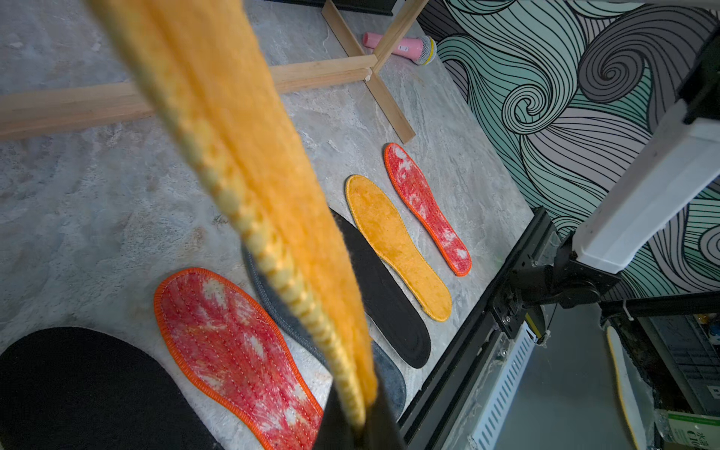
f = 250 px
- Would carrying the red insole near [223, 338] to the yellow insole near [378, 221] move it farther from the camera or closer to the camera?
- farther
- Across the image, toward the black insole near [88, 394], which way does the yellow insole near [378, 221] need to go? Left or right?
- left
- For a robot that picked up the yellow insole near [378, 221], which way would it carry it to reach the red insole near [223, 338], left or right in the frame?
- left
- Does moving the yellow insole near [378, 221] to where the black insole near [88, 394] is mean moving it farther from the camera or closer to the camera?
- closer
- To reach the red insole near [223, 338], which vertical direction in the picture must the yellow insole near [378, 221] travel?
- down
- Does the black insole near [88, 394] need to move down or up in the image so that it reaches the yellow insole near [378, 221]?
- up
